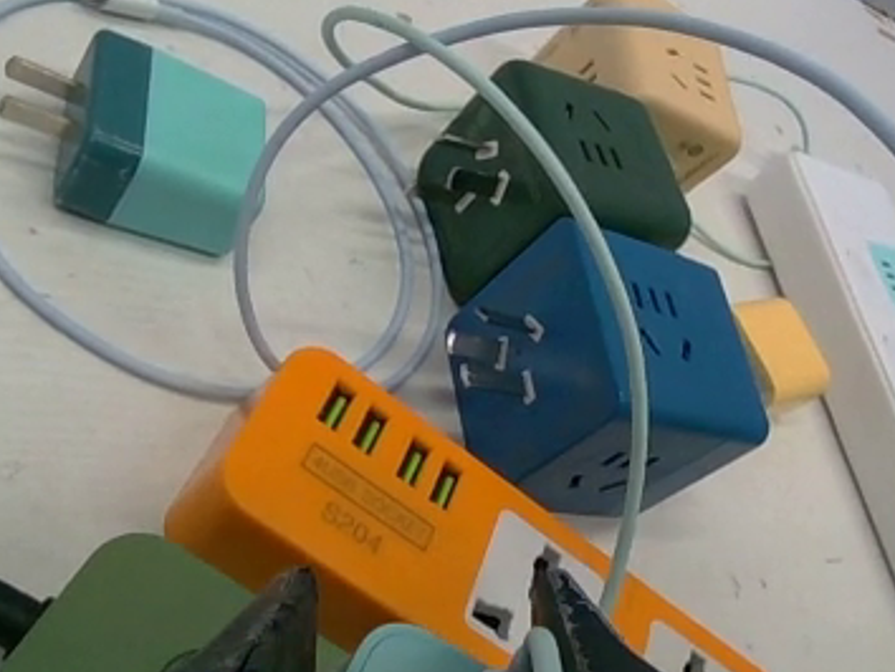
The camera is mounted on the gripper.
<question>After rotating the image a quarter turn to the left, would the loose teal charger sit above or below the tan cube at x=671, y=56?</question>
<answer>Below.</answer>
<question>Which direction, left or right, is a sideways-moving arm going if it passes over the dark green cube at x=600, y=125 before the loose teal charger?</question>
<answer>Left.</answer>
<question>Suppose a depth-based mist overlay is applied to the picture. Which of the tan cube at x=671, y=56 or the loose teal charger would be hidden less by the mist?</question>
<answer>The loose teal charger.</answer>
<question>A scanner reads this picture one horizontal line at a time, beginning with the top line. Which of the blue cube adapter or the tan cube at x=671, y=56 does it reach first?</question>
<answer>The tan cube.</answer>
